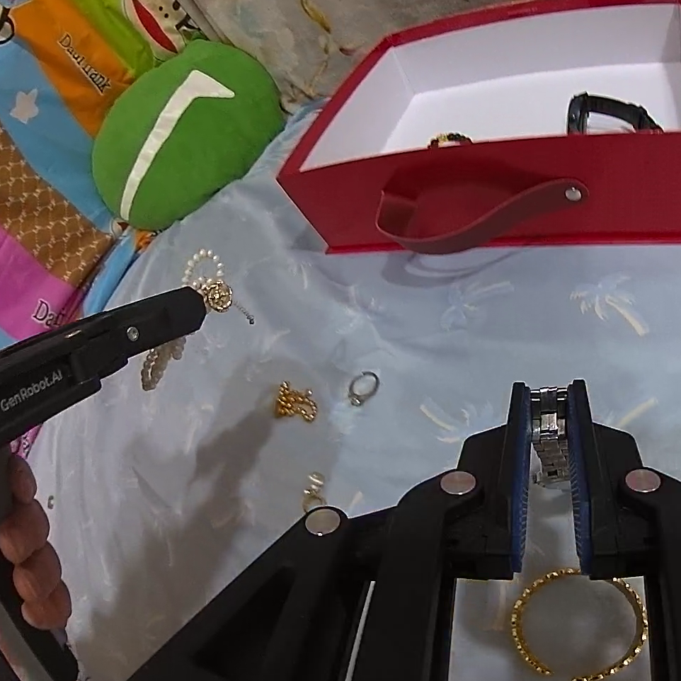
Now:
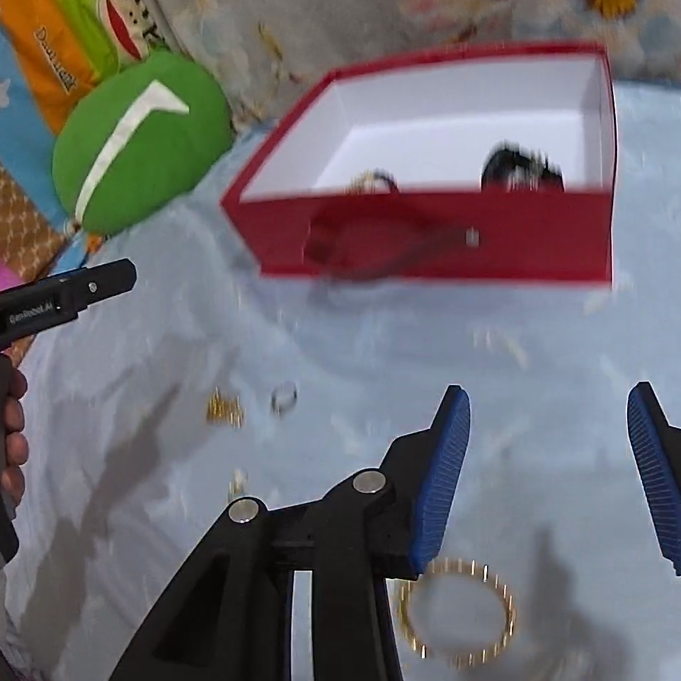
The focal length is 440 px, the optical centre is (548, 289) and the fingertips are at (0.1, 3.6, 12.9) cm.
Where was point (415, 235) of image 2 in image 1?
[506, 194]
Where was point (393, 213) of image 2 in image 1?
[477, 171]
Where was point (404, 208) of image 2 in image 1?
[491, 164]
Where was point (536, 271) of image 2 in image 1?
[643, 228]
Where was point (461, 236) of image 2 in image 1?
[559, 191]
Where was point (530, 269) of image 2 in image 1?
[636, 226]
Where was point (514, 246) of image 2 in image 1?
[619, 200]
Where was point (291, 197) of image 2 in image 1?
[358, 160]
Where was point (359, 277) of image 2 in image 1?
[442, 245]
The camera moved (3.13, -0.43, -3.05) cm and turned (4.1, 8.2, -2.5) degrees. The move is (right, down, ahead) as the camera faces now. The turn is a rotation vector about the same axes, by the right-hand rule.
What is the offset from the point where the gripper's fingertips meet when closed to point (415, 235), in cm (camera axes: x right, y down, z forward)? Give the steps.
Match in image 1: (506, 194)
Lens distortion: too large to triangulate
Depth by eye ≈ 30.6 cm
Right of the camera ≈ -9.6 cm
Down from the camera ≈ -3.9 cm
Offset = (right, down, depth) - fingertips = (-9.6, -3.9, 30.6) - (0.1, 3.6, 12.9) = (-9.7, -7.5, 17.7) cm
Would the fingertips close on that exact spot? no
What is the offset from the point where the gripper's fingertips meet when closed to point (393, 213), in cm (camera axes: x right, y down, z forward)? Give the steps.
Match in image 1: (477, 171)
Lens distortion: too large to triangulate
Depth by eye ≈ 29.0 cm
Right of the camera ≈ -10.9 cm
Down from the camera ≈ -5.3 cm
Offset = (right, down, depth) - fingertips = (-10.9, -5.3, 29.0) - (0.1, 3.6, 12.9) = (-11.0, -8.9, 16.1) cm
Would the fingertips close on that exact spot? no
